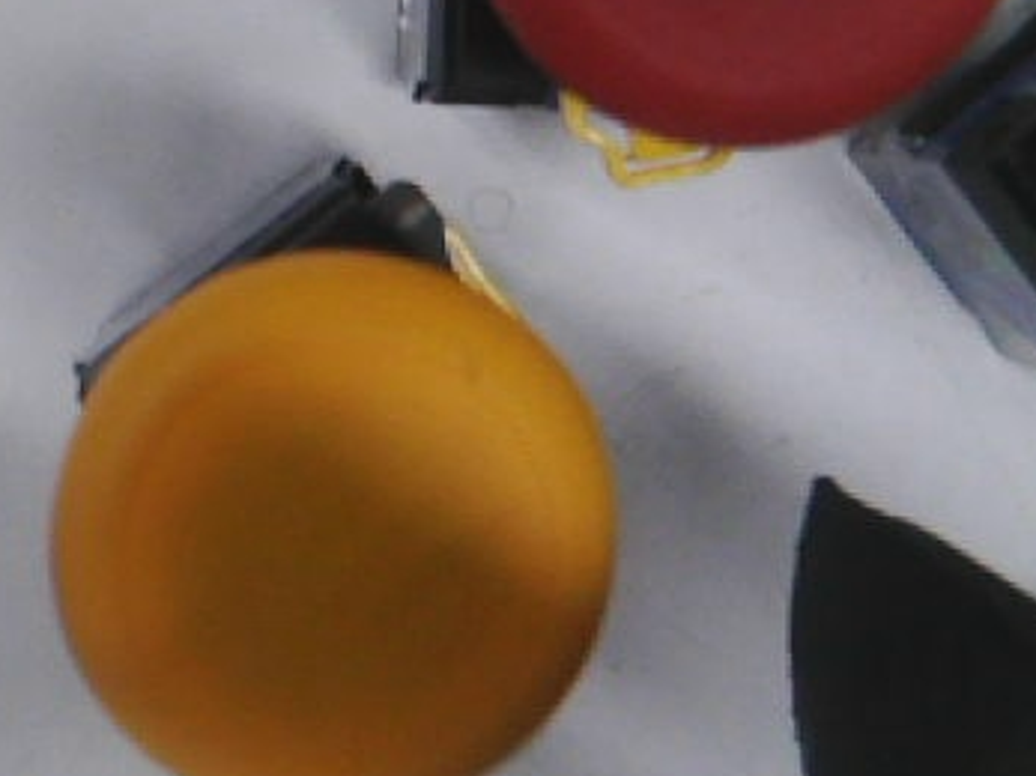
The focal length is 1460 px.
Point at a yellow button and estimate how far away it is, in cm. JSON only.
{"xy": [335, 499], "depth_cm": 9.6}
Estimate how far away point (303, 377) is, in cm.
9.5
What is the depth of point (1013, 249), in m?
0.152
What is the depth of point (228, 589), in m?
0.096
